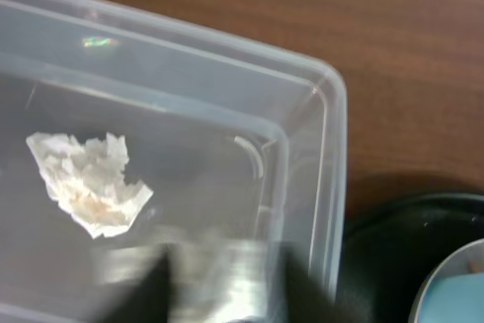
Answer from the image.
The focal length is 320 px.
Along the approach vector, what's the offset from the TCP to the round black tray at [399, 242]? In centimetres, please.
Approx. 12.8 cm.
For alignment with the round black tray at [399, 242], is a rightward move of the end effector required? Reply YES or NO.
YES.
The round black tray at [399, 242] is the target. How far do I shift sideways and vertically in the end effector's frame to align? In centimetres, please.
Right: 13.9 cm, down: 11.3 cm.
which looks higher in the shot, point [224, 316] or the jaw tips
The jaw tips.
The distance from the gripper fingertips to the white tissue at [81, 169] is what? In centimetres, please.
Approx. 15.5 cm.
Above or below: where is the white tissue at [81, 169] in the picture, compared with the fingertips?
Above.
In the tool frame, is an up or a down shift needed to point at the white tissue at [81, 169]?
Down.
